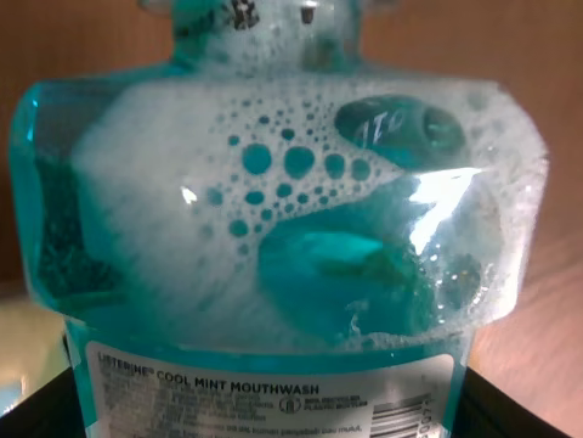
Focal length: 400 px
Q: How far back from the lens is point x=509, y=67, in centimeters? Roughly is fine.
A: 19 centimeters
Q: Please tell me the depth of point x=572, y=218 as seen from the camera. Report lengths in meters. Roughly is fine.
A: 0.21 meters
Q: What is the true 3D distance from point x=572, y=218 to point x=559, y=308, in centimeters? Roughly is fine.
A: 5 centimeters
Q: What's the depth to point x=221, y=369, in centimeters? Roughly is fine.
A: 5 centimeters
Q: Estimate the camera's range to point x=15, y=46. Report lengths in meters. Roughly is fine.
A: 0.12 meters
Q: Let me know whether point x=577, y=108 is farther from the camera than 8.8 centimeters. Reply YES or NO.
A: YES
